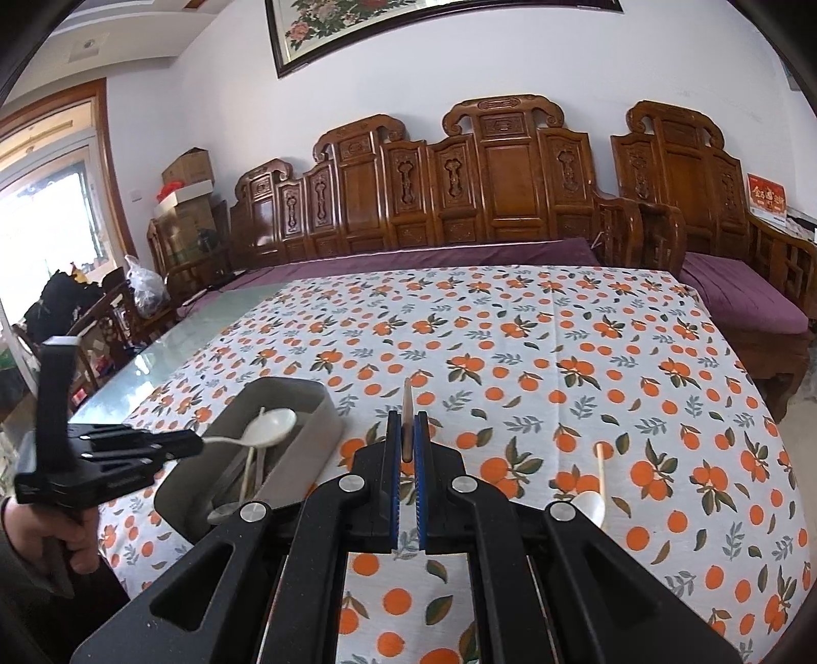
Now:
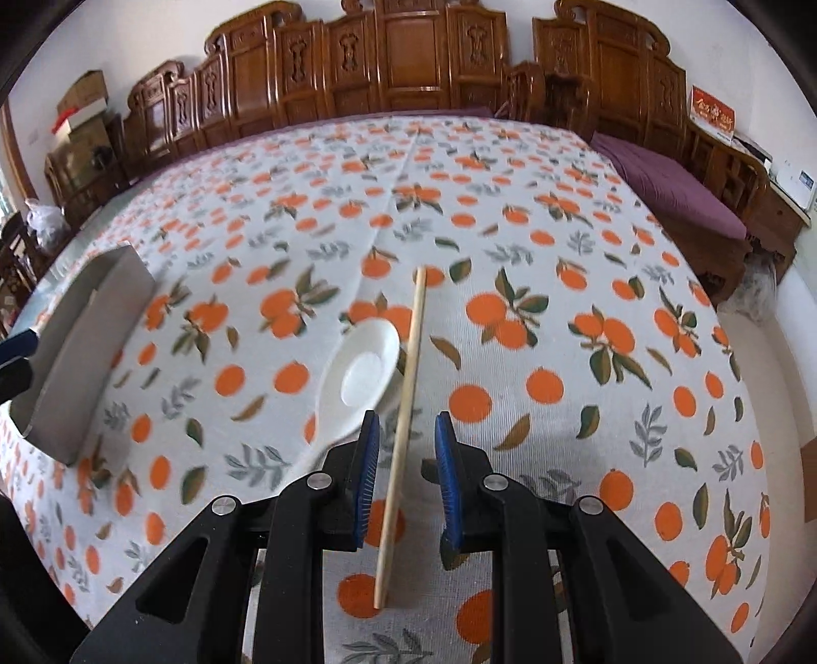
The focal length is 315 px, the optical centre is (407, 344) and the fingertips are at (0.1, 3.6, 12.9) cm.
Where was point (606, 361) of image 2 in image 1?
[711, 498]
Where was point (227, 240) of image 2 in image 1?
[416, 395]
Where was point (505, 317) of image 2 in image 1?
[653, 478]
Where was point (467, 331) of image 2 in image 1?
[633, 491]
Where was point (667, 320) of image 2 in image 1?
[748, 458]
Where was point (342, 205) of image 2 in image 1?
[520, 376]
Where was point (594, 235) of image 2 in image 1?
[701, 396]
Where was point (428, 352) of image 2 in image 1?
[611, 508]
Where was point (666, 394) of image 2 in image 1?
[745, 512]
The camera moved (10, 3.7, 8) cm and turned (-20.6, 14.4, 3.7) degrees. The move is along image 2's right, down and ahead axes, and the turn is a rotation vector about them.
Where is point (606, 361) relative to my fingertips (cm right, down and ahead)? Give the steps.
In image 1: (711, 498)
Lens distortion: too large to triangulate
Depth by eye ≈ 15.8 cm
Right of the camera ≈ 11.7 cm
Down from the camera ≈ 1.0 cm
From the fingertips = (right, down, depth) − fingertips = (11.7, 1.0, 15.8) − (0.1, 3.6, 12.9) = (11.6, -2.6, 2.9) cm
Between the fingers? no
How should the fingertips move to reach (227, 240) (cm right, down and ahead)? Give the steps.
In image 1: (416, 395)
Lens distortion: too large to triangulate
Depth by eye ≈ 26.5 cm
Right of the camera ≈ -17.8 cm
Down from the camera ≈ -10.4 cm
From the fingertips = (right, down, depth) − fingertips = (-17.8, -10.4, 26.5) − (0.1, 3.6, 12.9) = (-17.9, -14.0, 13.6) cm
Between the fingers? no
